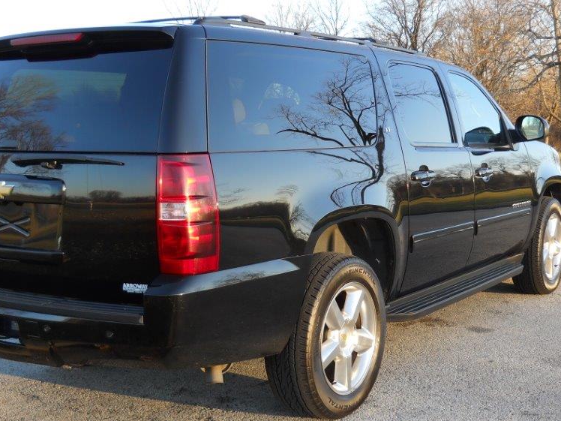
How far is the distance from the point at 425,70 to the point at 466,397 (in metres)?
2.23

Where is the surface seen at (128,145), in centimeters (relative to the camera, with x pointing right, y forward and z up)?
(-63, 317, 27)

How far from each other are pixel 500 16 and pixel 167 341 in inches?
905

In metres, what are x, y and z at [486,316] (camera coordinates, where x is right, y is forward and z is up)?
(1.59, 5.76, -0.82)

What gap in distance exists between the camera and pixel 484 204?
207 inches

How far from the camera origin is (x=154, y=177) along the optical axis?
3086mm

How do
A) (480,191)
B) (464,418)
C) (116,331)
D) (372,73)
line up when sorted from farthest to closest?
(480,191)
(372,73)
(464,418)
(116,331)

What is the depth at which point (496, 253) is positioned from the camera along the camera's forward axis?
18.6 feet

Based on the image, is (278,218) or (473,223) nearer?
(278,218)

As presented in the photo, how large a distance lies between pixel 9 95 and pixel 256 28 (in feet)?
4.01

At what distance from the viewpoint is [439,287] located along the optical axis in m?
4.91

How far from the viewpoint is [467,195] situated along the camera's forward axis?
16.5 feet

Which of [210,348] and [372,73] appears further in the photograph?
[372,73]

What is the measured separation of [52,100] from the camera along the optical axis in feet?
11.4

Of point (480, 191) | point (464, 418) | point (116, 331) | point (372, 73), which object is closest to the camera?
point (116, 331)

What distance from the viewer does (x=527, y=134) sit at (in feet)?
20.1

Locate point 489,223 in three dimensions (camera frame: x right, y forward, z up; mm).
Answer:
(1504, 5357, -92)

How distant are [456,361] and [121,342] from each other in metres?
2.33

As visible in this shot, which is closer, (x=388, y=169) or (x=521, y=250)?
(x=388, y=169)

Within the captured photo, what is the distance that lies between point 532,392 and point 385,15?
3220cm

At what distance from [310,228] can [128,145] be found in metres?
0.95

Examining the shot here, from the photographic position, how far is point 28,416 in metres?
3.91

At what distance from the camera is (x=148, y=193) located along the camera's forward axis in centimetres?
310
